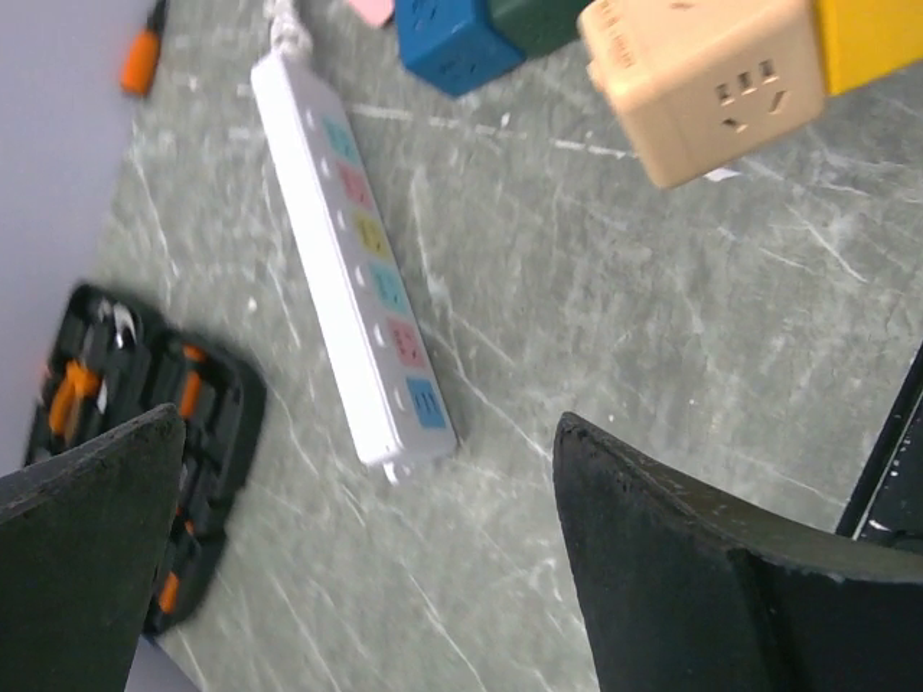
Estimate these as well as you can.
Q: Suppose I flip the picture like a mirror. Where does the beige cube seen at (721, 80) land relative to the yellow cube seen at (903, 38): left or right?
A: right
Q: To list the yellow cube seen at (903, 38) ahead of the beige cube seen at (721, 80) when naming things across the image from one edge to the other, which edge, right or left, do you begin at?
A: right
